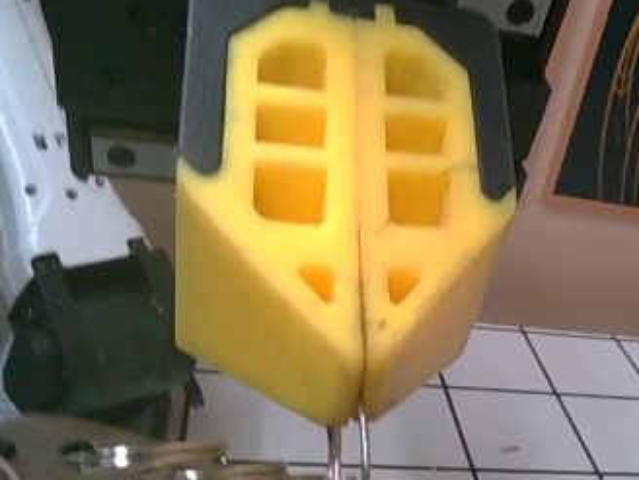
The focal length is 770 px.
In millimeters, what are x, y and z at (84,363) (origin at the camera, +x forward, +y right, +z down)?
(378, -110, 59)

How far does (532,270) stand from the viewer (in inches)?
30.62

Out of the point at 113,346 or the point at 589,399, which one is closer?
the point at 113,346

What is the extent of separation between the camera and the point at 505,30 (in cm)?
16.7

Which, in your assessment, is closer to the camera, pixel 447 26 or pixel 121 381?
pixel 447 26

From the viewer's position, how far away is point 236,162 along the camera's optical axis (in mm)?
113

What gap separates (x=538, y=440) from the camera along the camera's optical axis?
56.7 centimetres

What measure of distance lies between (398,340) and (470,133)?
39 millimetres

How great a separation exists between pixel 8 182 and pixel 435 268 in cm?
34.6

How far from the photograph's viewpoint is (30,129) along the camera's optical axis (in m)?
0.417

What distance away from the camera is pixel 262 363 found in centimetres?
11.3

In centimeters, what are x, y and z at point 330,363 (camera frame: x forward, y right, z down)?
(10.2, 0.1, 1.6)

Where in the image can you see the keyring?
(347, 465)

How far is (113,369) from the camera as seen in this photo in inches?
15.20

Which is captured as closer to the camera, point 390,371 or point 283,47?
point 390,371

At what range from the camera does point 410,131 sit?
0.124 meters

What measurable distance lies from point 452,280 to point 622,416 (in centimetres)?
57.1

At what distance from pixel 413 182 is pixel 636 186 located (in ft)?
2.314
